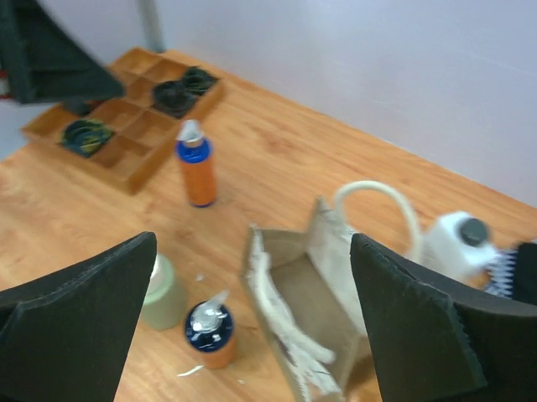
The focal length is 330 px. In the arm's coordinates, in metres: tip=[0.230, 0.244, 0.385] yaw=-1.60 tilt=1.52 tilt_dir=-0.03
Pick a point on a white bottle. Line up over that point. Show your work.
White bottle: pixel (459, 249)
Where the gripper would land: (247, 377)
Gap right in the image ~ 0.260 m
Gap up in the image ~ 0.120 m
Image right, in the arm's axes = (cos(yaw), sin(yaw)) = (cos(-1.60), sin(-1.60)) = (-0.029, -1.000)
Image up, in the arm's axes = (-sin(yaw), cos(yaw)) = (1.000, -0.029)
Move = gap right * image right + gap up * image up = 0.260 * (-0.029, -1.000) + 0.120 * (1.000, -0.029) = (0.112, -0.263) m
Target = tip + move = (0.230, 0.244) + (0.112, -0.263) = (0.342, -0.019) m
Length of the move = sqrt(0.112**2 + (-0.263)**2) = 0.286 m
Lined up to begin with (within 0.02 m)? 0.286 >= 0.02, so no
